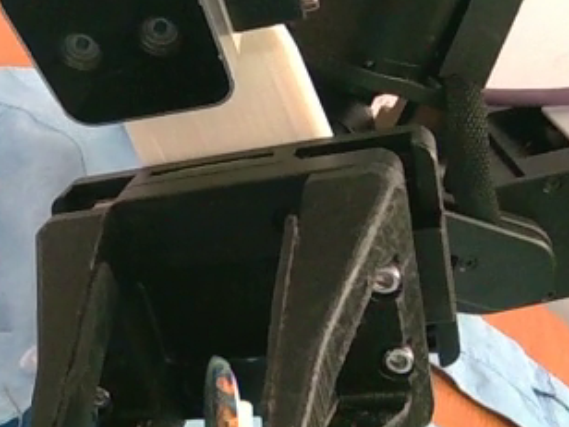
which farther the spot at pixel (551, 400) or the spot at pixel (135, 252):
The spot at pixel (551, 400).
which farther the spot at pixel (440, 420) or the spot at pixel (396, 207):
The spot at pixel (440, 420).
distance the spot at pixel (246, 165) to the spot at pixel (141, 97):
3 cm.
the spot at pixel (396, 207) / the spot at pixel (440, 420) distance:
30 cm.
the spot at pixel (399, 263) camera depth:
15 cm.
